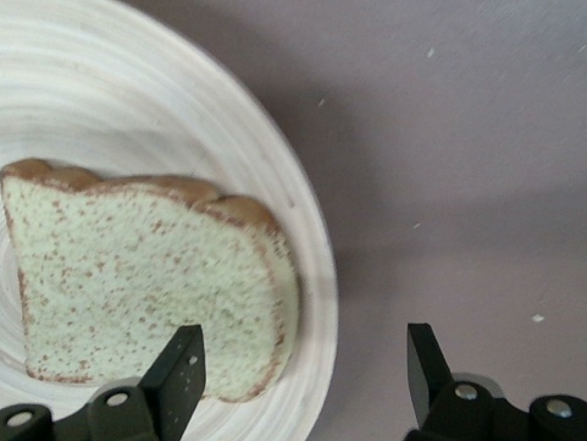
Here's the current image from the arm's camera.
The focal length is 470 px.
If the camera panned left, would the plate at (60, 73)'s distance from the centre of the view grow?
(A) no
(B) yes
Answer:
(A) no
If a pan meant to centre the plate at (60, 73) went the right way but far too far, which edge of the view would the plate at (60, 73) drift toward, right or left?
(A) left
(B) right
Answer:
(B) right
